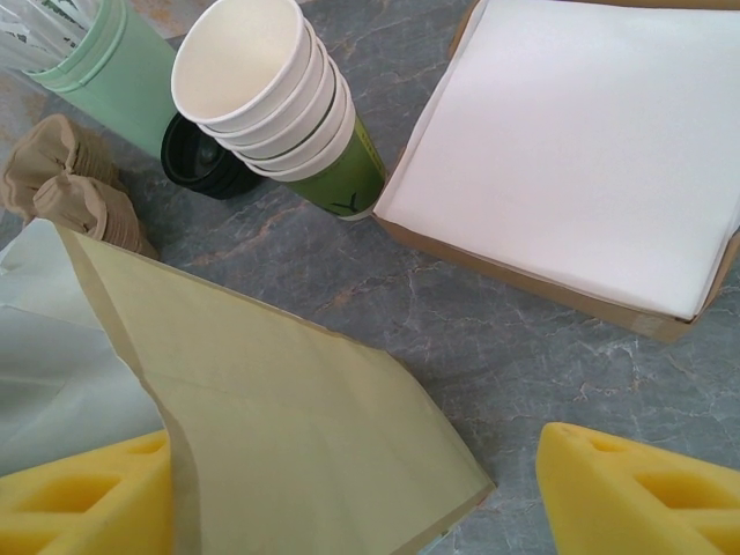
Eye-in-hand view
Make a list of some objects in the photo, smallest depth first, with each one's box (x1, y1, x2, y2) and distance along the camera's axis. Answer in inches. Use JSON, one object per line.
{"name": "cardboard box", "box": [376, 0, 740, 342], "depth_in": 10.1}
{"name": "stacked paper cup", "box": [172, 0, 386, 220], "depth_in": 10.9}
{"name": "white paper sheet", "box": [376, 0, 740, 319], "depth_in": 11.4}
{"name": "wrapped straw", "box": [2, 0, 86, 57], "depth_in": 13.1}
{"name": "green plastic cup", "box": [27, 0, 177, 157], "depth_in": 15.3}

